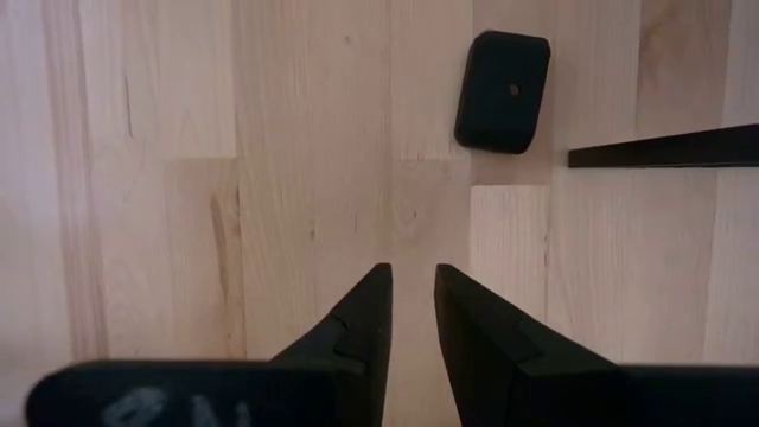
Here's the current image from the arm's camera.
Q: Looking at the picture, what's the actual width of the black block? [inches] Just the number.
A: 1.6
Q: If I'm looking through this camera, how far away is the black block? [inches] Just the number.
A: 7.9
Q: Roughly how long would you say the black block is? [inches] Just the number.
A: 2.4
